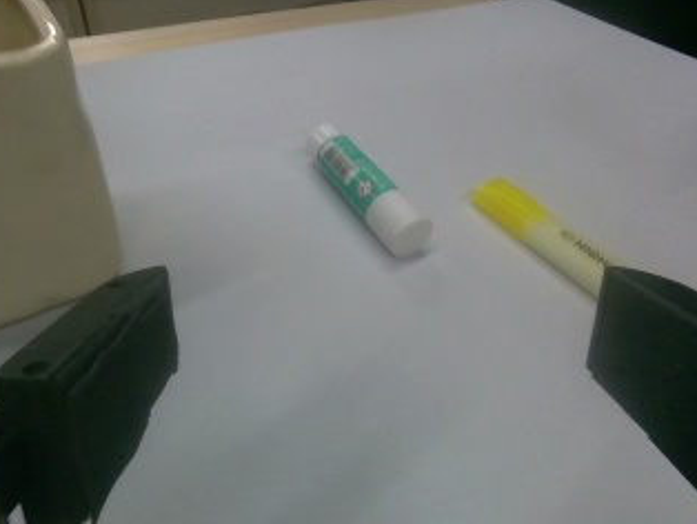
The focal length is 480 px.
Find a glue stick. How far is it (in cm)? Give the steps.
Location: (396, 223)
Edges: (352, 206), (383, 174)
Span in the image = sqrt((383 - 352)**2 + (206 - 174)**2) = 45 px
Real span ~ 2.4 cm
Distance = focal length * real span / span in the image = 480 * 2.4 / 45 = 25.6 cm
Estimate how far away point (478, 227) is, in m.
0.28
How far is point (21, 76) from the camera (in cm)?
14.1
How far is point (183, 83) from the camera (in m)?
0.35
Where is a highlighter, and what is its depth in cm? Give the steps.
Location: (504, 203)
Edges: (532, 247), (555, 217)
Span in the image = sqrt((555 - 532)**2 + (247 - 217)**2) = 38 px
Real span ~ 2.2 cm
Distance = focal length * real span / span in the image = 480 * 2.2 / 38 = 27.8 cm
